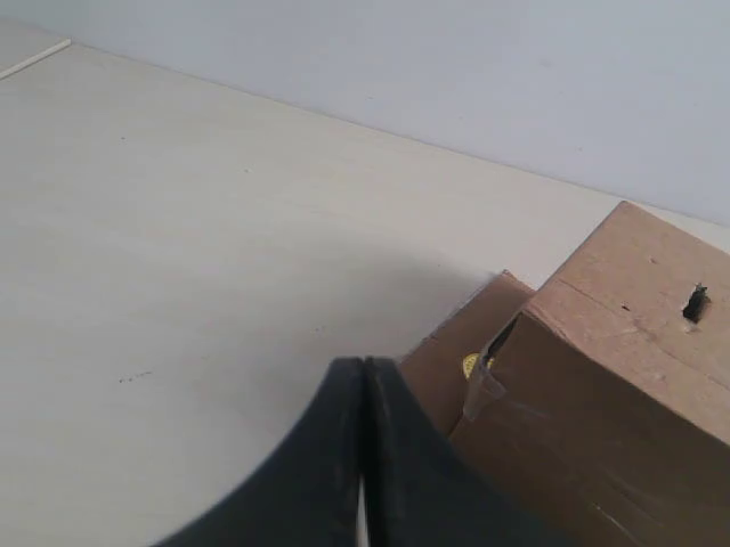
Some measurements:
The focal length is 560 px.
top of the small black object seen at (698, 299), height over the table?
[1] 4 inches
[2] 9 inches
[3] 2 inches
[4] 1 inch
1
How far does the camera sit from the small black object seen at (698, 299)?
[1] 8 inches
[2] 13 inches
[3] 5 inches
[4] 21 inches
2
